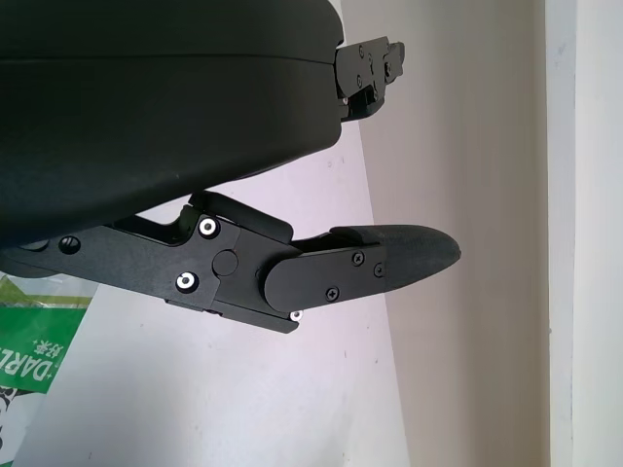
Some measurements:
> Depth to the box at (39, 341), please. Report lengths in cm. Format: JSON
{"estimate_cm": 12.3}
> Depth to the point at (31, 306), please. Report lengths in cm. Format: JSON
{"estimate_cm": 12.1}
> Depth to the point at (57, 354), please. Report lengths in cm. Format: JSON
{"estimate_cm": 12.9}
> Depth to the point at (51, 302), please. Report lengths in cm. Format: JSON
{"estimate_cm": 12.6}
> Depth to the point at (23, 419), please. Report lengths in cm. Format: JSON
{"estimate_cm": 12.1}
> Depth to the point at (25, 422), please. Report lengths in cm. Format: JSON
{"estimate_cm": 12.2}
